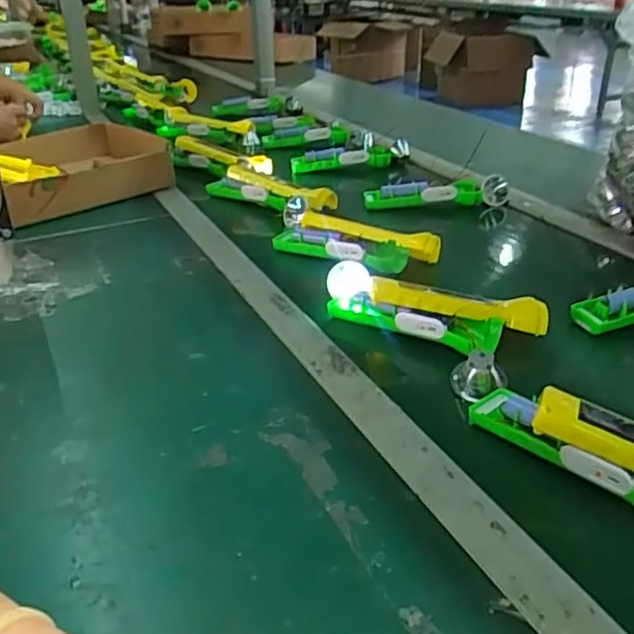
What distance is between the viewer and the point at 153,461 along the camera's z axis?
18.13 inches

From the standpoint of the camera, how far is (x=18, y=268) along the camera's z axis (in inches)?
29.46

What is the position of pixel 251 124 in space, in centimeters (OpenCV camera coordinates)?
(-12.6, -37.2, 126.7)

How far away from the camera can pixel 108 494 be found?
436mm

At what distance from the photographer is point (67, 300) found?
2.250 feet

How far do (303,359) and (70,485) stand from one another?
0.21m

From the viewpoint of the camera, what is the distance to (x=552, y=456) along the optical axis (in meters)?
0.45

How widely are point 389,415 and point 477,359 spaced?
0.09 metres

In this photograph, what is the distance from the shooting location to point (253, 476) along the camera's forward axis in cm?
45.1

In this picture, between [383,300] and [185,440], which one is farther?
[383,300]

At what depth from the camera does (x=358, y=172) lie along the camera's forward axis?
1090 millimetres

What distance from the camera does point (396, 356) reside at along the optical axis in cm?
63.1

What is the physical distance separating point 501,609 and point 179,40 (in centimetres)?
227.5

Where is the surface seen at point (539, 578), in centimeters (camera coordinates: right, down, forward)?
(12.6, 14.8, 37.1)

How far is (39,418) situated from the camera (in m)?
0.51

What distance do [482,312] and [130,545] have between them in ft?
1.18

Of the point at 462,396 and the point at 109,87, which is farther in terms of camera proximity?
the point at 109,87

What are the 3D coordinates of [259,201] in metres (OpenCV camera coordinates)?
(-0.080, -0.162, 0.918)

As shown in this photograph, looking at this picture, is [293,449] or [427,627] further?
[293,449]

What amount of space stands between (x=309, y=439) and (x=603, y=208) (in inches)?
22.03

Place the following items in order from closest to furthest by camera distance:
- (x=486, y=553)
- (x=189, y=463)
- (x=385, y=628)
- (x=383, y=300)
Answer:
1. (x=385, y=628)
2. (x=486, y=553)
3. (x=189, y=463)
4. (x=383, y=300)

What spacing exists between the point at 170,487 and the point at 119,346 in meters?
0.20

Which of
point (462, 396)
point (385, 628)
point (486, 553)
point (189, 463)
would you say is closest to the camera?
point (385, 628)
